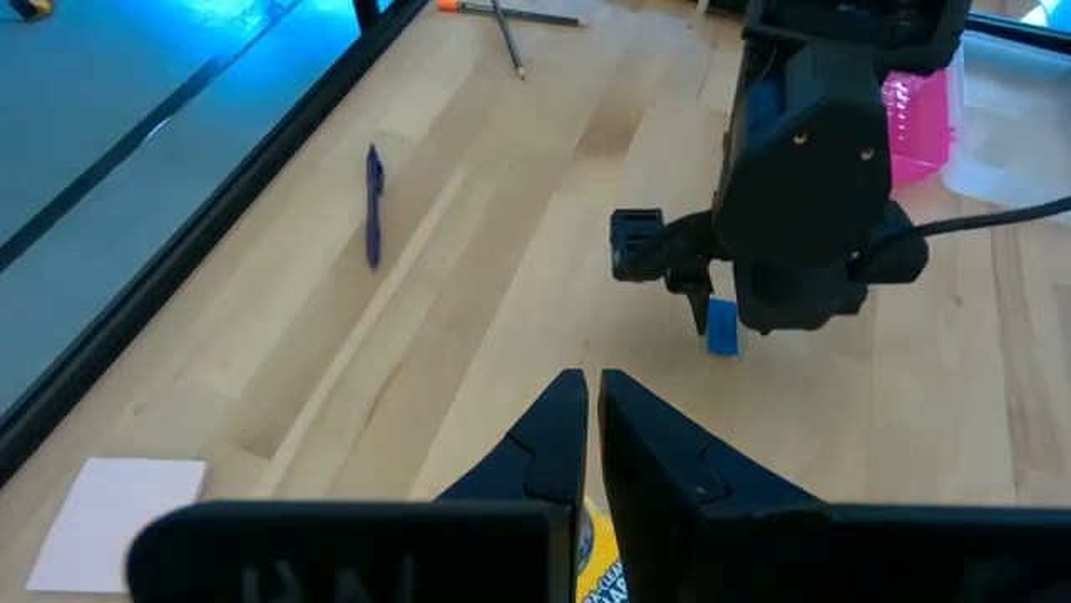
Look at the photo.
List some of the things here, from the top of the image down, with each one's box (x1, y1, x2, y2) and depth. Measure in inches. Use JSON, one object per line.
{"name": "clear plastic container", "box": [942, 34, 1071, 208], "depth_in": 21.3}
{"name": "white sticky note pad", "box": [27, 457, 208, 593], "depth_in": 13.1}
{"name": "yellow package", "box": [576, 497, 628, 603], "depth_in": 11.7}

